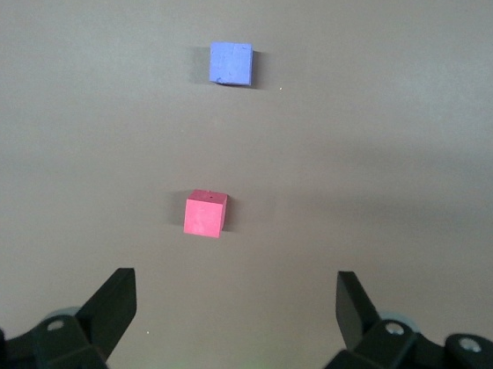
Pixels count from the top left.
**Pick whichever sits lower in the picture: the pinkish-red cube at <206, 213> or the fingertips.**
In the picture, the fingertips appear lower than the pinkish-red cube at <206, 213>.

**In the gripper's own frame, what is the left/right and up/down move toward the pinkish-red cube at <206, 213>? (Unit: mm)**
It's 74 mm to the left and 56 mm down in the gripper's frame.

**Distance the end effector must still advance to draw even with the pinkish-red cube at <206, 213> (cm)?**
38.6 cm or so.

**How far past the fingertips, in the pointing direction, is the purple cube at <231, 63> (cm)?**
Roughly 36.4 cm.

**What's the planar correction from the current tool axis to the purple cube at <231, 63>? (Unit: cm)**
The sideways and vertical offset from the gripper's axis to the purple cube at <231, 63> is 3.1 cm to the left and 17.9 cm up.

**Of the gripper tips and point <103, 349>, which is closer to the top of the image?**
The gripper tips are nearer the top of the image than point <103, 349>.

